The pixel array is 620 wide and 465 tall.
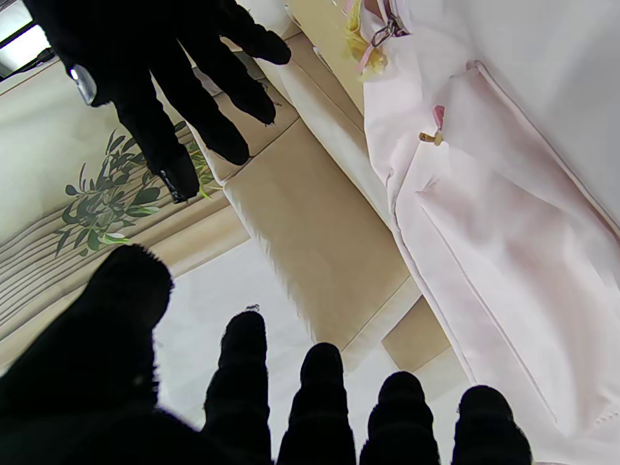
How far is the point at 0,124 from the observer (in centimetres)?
81.8

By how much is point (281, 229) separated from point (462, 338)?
38.7cm

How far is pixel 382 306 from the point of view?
0.552 meters

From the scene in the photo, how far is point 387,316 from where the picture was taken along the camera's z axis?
545mm

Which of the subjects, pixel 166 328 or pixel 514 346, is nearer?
pixel 514 346

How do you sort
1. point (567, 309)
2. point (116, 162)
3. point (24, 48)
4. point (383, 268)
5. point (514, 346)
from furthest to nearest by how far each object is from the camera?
point (24, 48)
point (116, 162)
point (383, 268)
point (514, 346)
point (567, 309)

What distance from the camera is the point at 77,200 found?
0.709m

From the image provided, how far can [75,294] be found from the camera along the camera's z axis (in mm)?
630

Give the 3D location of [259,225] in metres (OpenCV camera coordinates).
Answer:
(-0.090, -0.012, 0.638)

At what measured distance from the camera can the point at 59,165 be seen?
0.751 meters

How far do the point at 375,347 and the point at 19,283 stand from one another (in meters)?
0.647

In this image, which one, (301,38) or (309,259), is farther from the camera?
(301,38)

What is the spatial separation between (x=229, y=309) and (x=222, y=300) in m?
0.020

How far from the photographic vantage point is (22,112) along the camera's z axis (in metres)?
0.822

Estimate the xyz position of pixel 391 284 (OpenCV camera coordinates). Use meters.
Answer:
(0.132, 0.084, 0.563)

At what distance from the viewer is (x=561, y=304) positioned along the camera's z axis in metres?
0.218

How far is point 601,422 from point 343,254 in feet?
1.336

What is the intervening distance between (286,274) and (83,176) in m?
0.473

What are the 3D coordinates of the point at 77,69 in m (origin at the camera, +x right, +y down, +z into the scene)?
(-0.115, -0.080, 0.179)

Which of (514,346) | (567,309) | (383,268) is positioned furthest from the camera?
(383,268)

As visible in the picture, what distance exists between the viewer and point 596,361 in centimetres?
21.1

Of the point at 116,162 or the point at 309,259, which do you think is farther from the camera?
the point at 116,162

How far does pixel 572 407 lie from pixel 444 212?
162mm
